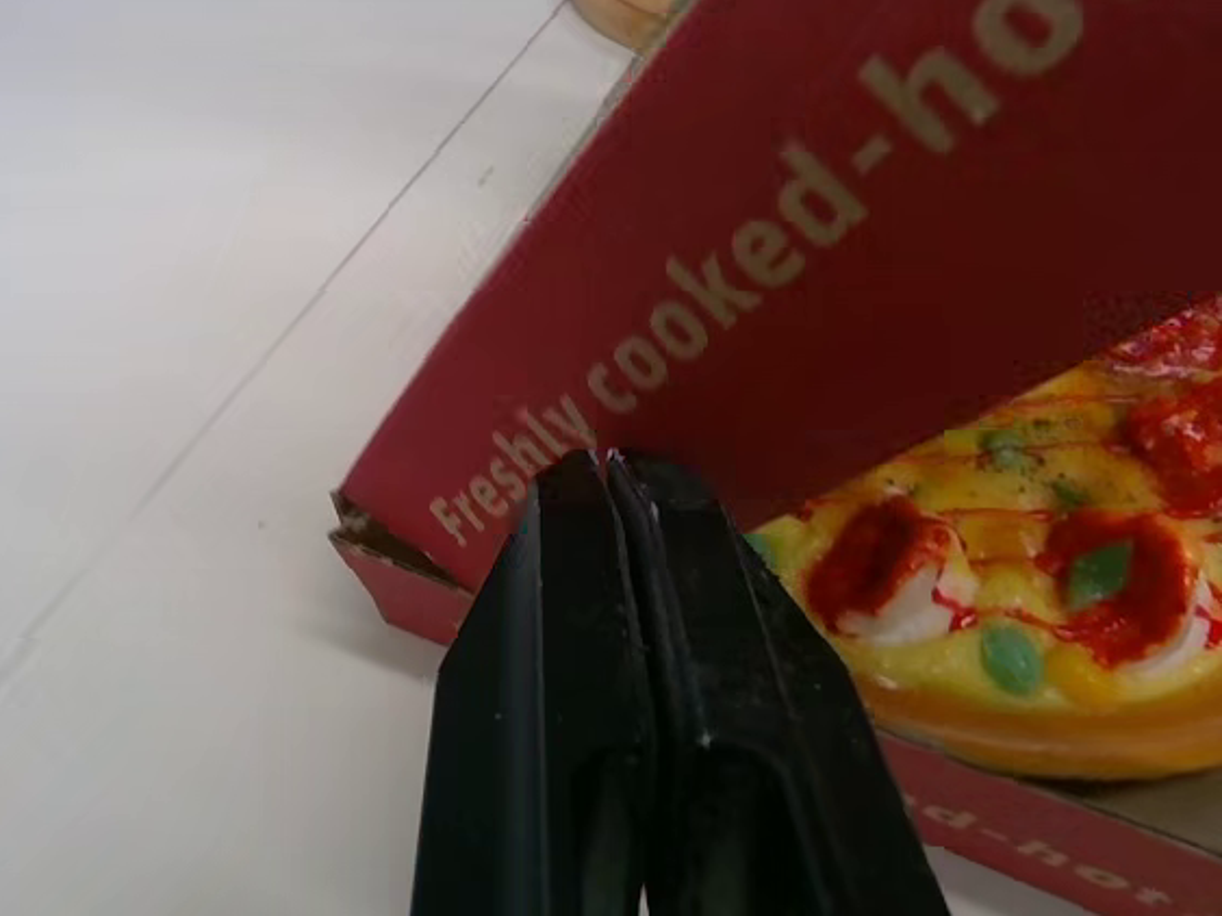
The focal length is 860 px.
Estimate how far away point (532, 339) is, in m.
0.10
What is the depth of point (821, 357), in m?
0.08
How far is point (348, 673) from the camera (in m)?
0.18
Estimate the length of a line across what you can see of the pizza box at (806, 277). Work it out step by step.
Actual span ≈ 4.7 cm
Edges: (679, 22), (895, 453)
Span in the image = √((895 - 679)² + (453 - 22)²) = 482 px
